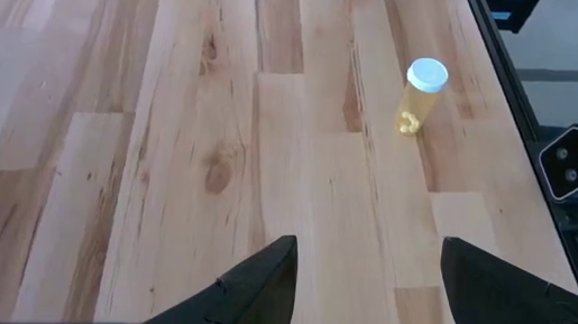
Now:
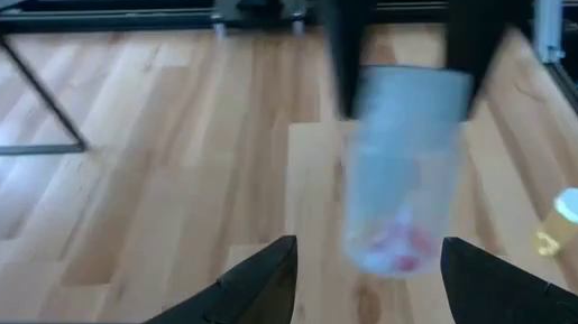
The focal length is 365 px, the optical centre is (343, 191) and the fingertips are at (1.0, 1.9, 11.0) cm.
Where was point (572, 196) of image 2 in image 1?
[423, 65]
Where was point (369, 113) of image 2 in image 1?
out of view
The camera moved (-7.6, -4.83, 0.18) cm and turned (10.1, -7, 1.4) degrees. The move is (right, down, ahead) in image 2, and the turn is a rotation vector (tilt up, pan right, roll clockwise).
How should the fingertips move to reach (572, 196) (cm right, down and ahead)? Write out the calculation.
In image 1: (423, 65)
Lens distortion: small
With the camera's turn undone = (423, 65) rotated by (-10.1, 7, -1.4) degrees = (464, 128)
Disparity in x = 464 − 572 = -108 px
Pixels from centre = 464 − 343 = 121 px
Depth = (focal length × move right − pixels from centre × move ahead) ÷ disparity = (365 × (-7.6) − 121 × 0.18) ÷ (-108) = (-2774 − 21.78) ÷ (-108) = -2795.78 ÷ (-108) = 25.9 cm
Right of the camera ≈ 16.5 cm
Down from the camera ≈ 0.4 cm
From the fingertips = (right, down, depth) − fingertips = (16.5, 0.4, 25.9) − (1.0, 1.9, 11.0) = (15.5, -1.5, 14.9) cm
If I closed now, would that point be between the fingertips? no
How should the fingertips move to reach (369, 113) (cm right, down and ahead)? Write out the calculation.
In image 1: out of view, so can't triangulate
Estimated depth ≈ 11.0 cm
Right of the camera = (x − centre x) × depth ÷ focal length = (369 − 343) × 11.0 ÷ 365 = 0.8 cm
Down from the camera = (y − centre y) × depth ÷ focal length = (113 − 191) × 11.0 ÷ 365 = -2.4 cm
From the fingertips = (right, down, depth) − fingertips = (0.8, -2.4, 11.0) − (1.0, 1.9, 11.0) = (-0.2, -4.3, 0.0) cm
If I closed now, would that point be between the fingertips? no
